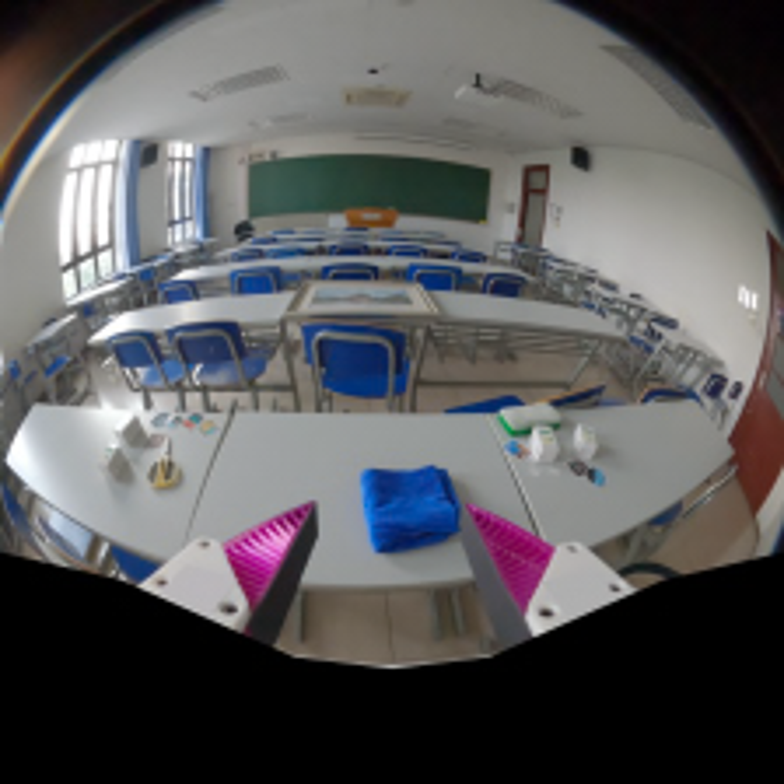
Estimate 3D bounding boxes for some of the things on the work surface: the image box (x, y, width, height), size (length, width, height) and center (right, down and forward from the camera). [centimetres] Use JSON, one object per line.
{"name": "blue folded towel", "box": [360, 466, 98, 87], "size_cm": [15.9, 14.2, 5.0], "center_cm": [3.5, 18.6, 47.6]}

